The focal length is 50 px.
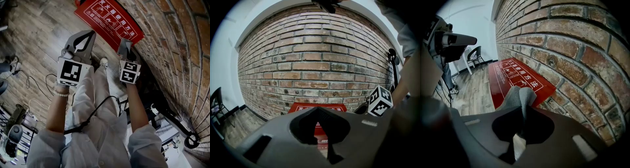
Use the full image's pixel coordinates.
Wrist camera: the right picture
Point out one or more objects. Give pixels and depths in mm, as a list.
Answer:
- grey cloth [520,96]: 110 mm

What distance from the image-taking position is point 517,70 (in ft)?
0.713

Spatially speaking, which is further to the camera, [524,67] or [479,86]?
[479,86]

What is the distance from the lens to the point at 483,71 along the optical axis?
1.154 m

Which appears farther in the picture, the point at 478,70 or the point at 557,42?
the point at 478,70

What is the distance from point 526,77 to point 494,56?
191.8cm

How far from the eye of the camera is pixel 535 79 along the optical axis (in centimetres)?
17.8

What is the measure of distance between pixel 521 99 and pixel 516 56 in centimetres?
36.4

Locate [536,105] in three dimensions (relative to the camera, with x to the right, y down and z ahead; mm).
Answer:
(32, 62, 126)

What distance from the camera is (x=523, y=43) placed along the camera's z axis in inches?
9.65

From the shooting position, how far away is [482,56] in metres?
1.320

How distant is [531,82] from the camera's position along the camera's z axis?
0.169m

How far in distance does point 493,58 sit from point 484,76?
0.897 meters

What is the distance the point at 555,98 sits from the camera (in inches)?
7.54

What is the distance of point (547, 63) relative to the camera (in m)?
0.173

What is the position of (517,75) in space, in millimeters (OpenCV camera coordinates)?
(-28, -28, 193)

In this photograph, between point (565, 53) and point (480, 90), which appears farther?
point (480, 90)

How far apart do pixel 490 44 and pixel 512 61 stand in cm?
172.1
